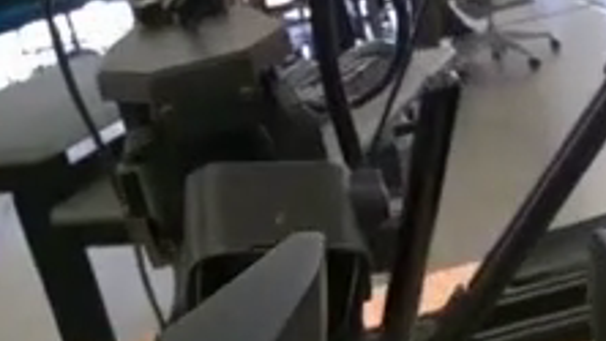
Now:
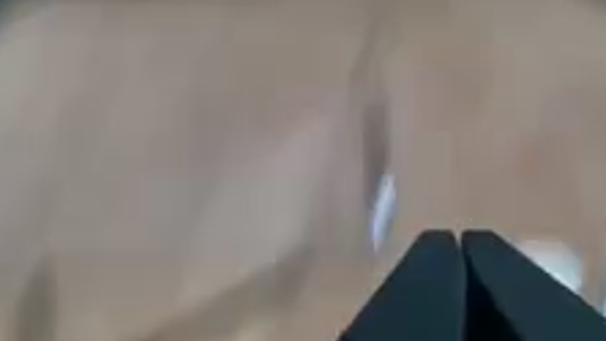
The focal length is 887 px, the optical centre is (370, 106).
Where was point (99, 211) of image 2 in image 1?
out of view
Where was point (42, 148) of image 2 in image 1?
out of view
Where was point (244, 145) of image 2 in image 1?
out of view
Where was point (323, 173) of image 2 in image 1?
out of view
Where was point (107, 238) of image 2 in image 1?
out of view
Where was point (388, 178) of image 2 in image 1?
out of view
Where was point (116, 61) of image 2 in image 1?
out of view
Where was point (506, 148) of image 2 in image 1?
out of view
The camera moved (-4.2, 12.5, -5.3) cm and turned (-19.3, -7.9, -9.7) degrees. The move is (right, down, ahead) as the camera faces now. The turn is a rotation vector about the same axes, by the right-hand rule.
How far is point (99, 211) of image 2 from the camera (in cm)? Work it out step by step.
Match in image 1: out of view, so can't triangulate
Depth by eye ≈ 49.8 cm
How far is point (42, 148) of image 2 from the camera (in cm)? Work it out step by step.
Match in image 1: out of view, so can't triangulate
Depth by eye ≈ 55.7 cm
